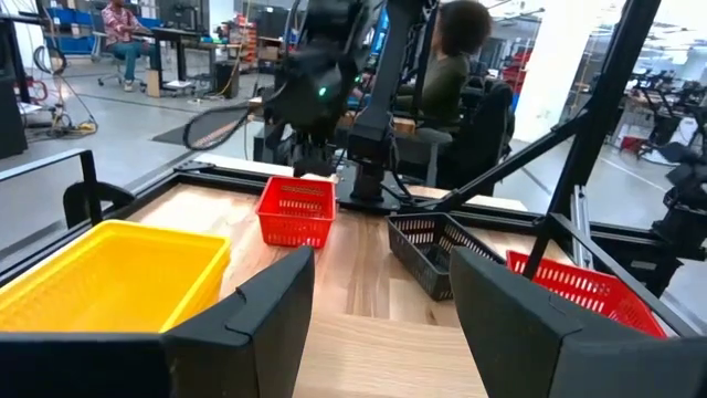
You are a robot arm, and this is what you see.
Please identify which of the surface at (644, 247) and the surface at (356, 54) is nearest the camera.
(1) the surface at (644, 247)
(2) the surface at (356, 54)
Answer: (2)
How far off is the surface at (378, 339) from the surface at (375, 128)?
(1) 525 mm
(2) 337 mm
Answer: (2)
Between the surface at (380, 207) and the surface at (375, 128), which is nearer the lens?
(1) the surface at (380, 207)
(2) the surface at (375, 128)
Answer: (2)
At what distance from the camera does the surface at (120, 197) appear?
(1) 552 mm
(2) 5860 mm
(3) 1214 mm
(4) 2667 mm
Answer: (1)
